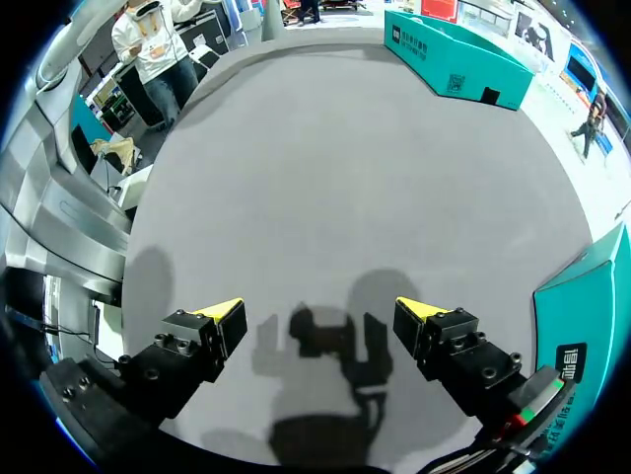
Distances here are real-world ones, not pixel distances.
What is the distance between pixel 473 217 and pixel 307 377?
0.869 feet

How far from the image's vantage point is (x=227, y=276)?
0.716 feet

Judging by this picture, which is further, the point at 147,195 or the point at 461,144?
the point at 147,195

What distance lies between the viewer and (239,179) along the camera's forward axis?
0.275 metres

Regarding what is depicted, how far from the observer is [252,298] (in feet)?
0.674

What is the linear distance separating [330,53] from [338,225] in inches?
21.27

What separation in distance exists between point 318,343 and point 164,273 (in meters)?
0.226

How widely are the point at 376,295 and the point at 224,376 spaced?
190 millimetres

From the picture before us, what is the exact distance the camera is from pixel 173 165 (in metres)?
0.316

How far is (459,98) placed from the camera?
31.8 cm

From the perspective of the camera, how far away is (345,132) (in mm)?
289

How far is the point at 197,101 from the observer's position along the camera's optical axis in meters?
0.419

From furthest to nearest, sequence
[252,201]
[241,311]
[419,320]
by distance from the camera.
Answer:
[252,201] > [241,311] > [419,320]

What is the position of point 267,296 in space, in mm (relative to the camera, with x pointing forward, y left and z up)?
(205, 54, -73)

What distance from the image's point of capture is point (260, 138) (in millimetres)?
305

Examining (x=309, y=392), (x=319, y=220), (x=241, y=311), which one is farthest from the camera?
(x=319, y=220)

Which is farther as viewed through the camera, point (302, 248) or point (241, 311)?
point (302, 248)

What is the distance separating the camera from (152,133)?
1622 millimetres

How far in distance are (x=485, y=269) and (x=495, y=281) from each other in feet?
0.074

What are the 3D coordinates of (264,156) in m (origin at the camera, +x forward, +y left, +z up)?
(0.287, 0.081, 0.103)

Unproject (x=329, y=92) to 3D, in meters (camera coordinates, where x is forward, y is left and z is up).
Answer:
(0.345, -0.019, 0.260)

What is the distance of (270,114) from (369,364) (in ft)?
1.314

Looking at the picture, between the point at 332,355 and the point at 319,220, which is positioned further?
the point at 319,220
